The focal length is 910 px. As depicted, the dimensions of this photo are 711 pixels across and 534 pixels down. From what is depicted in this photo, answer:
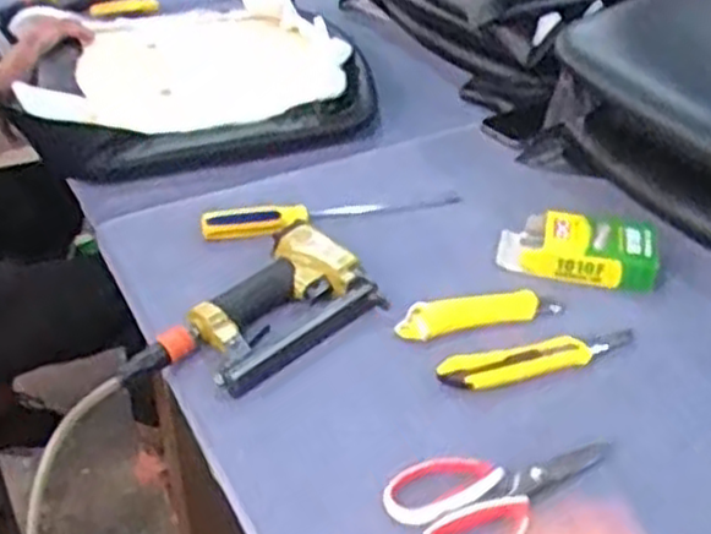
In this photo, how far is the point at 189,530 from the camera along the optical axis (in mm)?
1559

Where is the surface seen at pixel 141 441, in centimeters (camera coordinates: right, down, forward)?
(-34.4, 28.0, 145.8)

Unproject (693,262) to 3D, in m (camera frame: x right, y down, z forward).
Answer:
(0.361, -0.005, 0.978)

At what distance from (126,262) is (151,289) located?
0.041 m

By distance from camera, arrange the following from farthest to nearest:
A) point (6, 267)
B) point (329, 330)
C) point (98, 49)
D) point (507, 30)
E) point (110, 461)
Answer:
point (110, 461) > point (98, 49) > point (507, 30) > point (6, 267) > point (329, 330)

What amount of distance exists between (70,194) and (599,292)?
0.692m

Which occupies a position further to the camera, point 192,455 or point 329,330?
point 192,455

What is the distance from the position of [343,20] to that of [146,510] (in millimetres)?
969

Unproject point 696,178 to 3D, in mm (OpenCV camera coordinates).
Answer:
(354, -92, 952)

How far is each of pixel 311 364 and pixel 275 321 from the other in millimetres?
67

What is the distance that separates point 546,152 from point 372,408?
0.492 metres

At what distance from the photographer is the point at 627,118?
39.09 inches

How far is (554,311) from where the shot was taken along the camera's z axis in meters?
0.887

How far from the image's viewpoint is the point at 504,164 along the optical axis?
1.185 metres

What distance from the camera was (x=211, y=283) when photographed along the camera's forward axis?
1.048m

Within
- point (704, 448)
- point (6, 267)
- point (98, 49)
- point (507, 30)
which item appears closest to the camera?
point (704, 448)

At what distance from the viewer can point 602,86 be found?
0.980 m

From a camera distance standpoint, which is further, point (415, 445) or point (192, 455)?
point (192, 455)

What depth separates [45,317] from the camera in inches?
44.16

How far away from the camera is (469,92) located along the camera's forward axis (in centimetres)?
135.4

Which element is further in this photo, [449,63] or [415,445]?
[449,63]

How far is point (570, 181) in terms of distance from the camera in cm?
117.0

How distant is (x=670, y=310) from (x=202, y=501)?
0.925 meters
